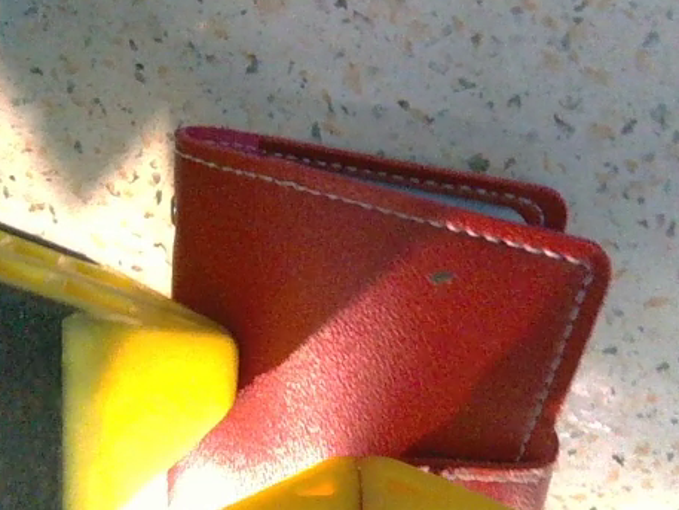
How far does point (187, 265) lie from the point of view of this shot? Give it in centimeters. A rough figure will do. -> 11
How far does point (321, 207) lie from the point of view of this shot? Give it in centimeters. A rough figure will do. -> 10
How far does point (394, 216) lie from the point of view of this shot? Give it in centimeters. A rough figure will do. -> 9
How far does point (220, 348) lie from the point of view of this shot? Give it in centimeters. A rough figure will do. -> 11
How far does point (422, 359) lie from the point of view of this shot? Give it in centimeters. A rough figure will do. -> 10
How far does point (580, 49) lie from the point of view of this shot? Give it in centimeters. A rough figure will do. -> 10
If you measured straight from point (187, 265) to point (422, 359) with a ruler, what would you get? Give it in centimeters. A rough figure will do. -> 5
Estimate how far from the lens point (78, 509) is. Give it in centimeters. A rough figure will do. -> 8
